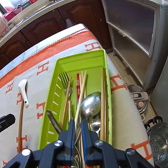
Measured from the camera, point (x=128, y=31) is 0.59 metres away.
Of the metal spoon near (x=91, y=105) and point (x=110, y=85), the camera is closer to the metal spoon near (x=91, y=105).
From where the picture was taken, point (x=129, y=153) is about 0.06 metres away.
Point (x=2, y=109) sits 0.29 metres from the camera.
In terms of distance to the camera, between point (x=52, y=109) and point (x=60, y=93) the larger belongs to point (x=60, y=93).
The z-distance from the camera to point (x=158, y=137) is 0.42 metres.
